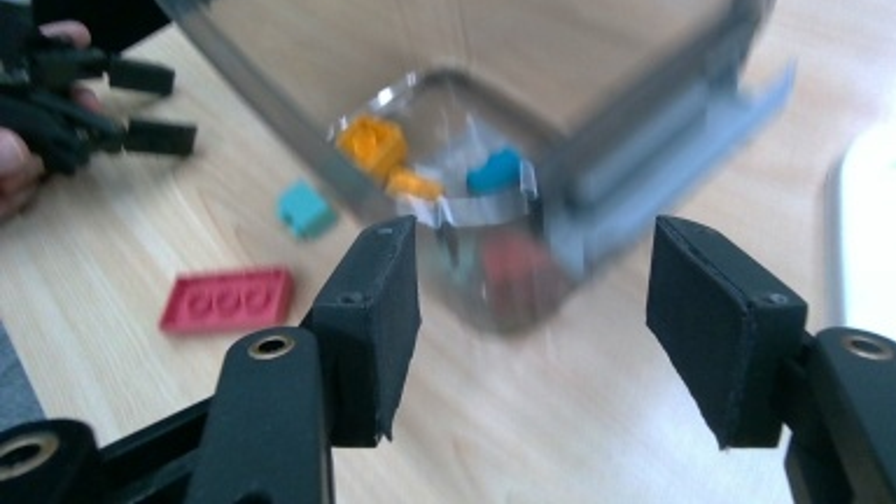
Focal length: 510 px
### Picture-wise, does getting the small turquoise brick at <306, 215> to the small square red plastic brick at <225, 299> require moving it down or up?
[a] up
[b] down
[b] down

### With the gripper camera fixed, should the small turquoise brick at <306, 215> be shifted right or left to centre it horizontally?
[a] left
[b] right
[b] right

### Please say which way the small square red plastic brick at <225, 299> must be moved horizontally for it to be centred in this photo.
[a] right
[b] left
[a] right

